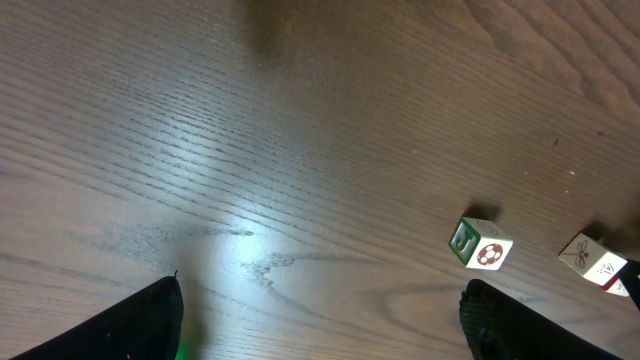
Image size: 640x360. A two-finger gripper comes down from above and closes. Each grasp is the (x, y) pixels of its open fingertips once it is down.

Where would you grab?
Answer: [[445, 257], [503, 216]]

